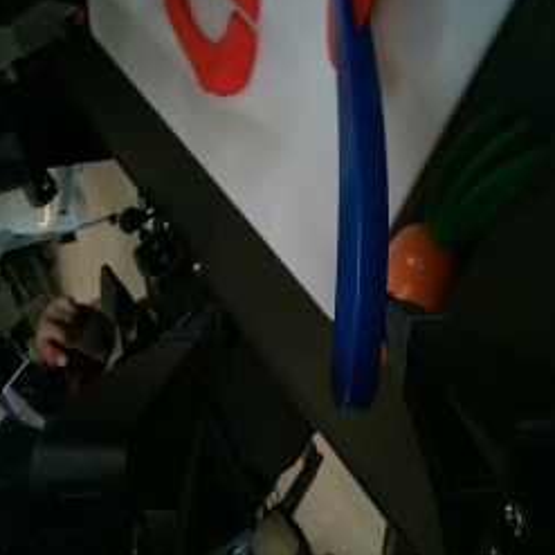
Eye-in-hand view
Q1. Which is nearer in depth, point (x=230, y=79) or point (x=423, y=335)?
A1. point (x=423, y=335)

Q2. Going by depth from the camera, is point (x=466, y=165) the nearer one relative to point (x=403, y=142)? Return a boolean.
A2. true

Q3. How far from the camera would you say point (x=317, y=7) is in inches? Number only.
A3. 8.2

Q4. Order point (x=322, y=401) and point (x=286, y=57) by distance to the camera: which is closest?
A4. point (x=286, y=57)

Q5. If you measured straight from point (x=286, y=57) to point (x=317, y=7) with a ruler, what would you get in inches? Number only.
A5. 1.3

Q6. How far apart are point (x=230, y=79) and point (x=403, y=142) in real space, point to point in inches? Number only.
A6. 5.6

